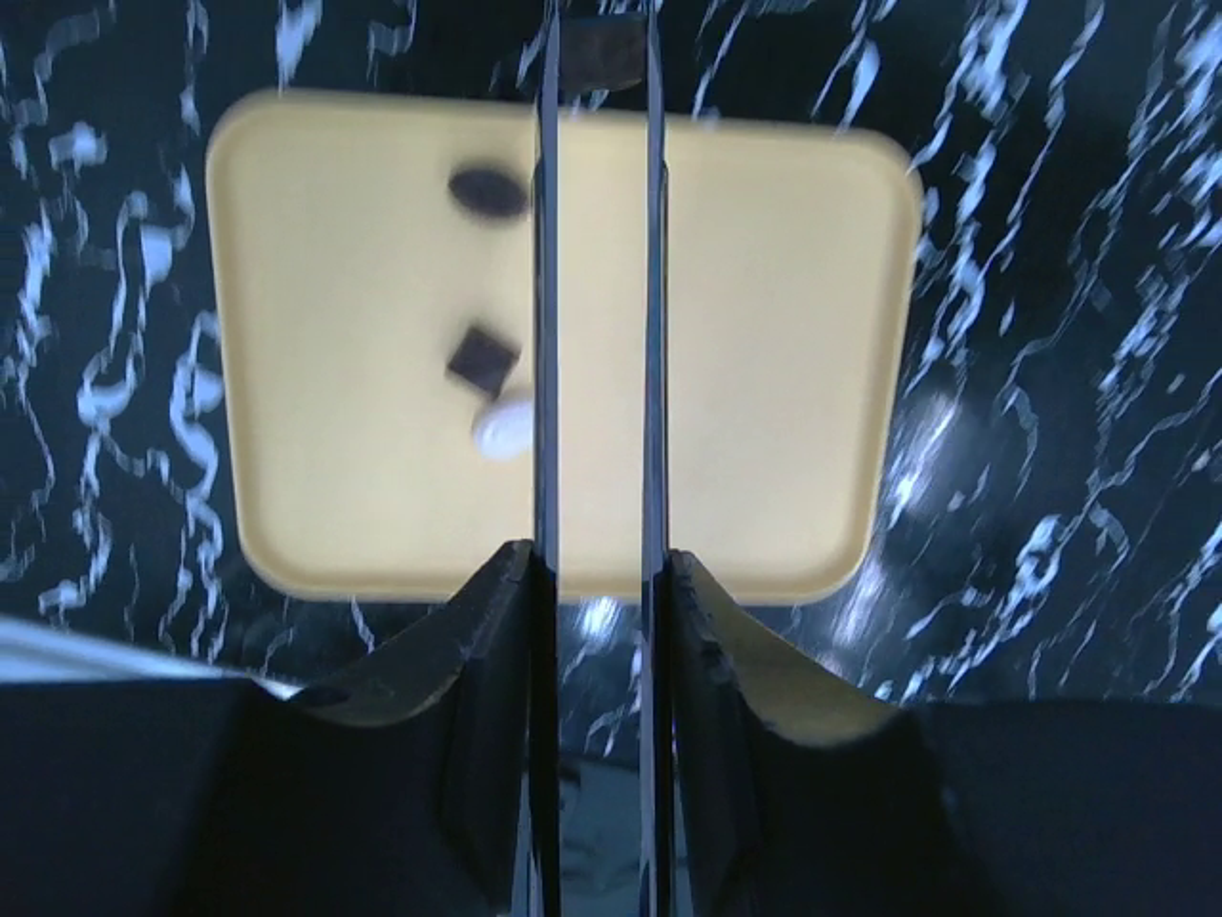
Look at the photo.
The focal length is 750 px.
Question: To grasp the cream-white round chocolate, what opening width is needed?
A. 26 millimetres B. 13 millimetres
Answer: A. 26 millimetres

